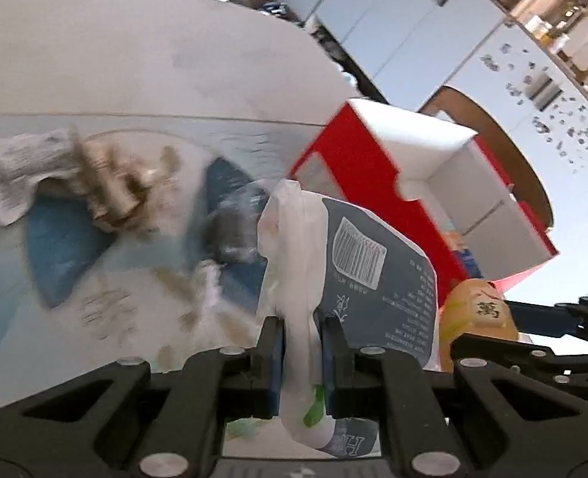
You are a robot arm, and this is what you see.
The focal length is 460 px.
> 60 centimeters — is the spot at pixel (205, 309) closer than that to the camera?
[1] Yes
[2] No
[1]
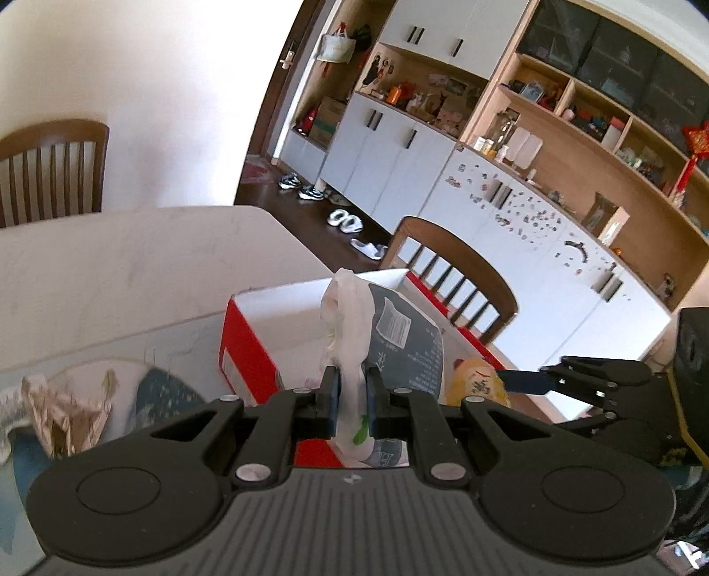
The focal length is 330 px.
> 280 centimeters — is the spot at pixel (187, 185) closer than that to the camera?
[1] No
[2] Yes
[2]
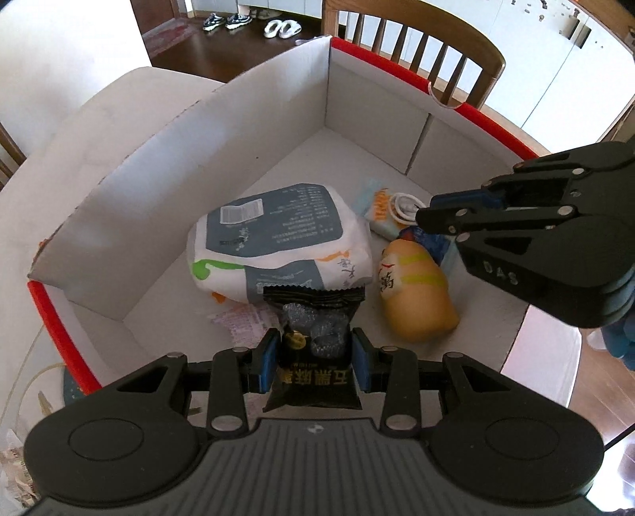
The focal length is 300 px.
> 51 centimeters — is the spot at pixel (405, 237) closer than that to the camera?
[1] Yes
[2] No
[1]
